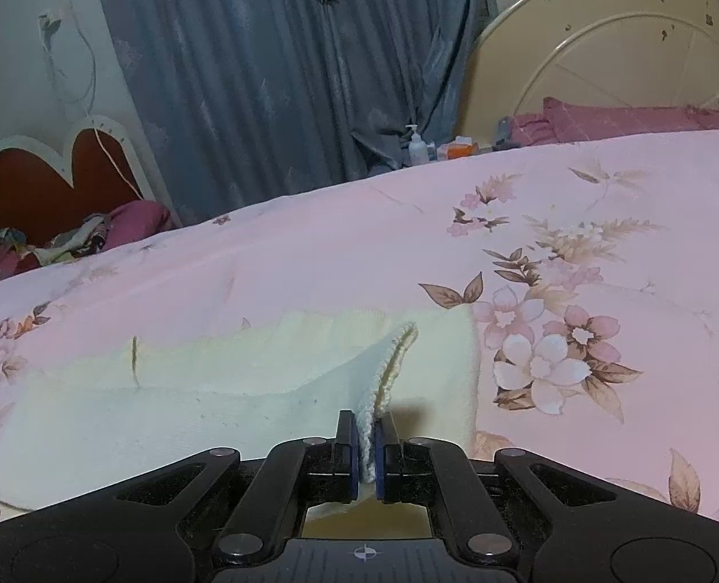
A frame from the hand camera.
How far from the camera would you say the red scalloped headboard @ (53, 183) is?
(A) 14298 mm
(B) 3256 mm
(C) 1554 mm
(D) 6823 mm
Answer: C
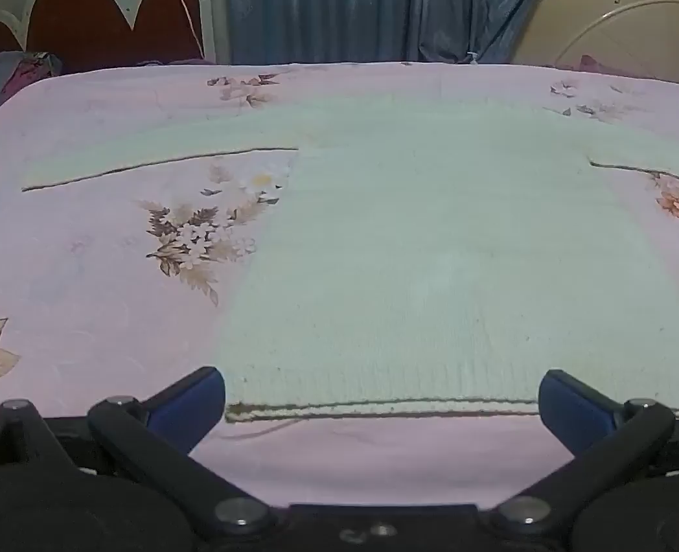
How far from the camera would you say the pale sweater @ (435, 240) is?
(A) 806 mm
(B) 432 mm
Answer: B
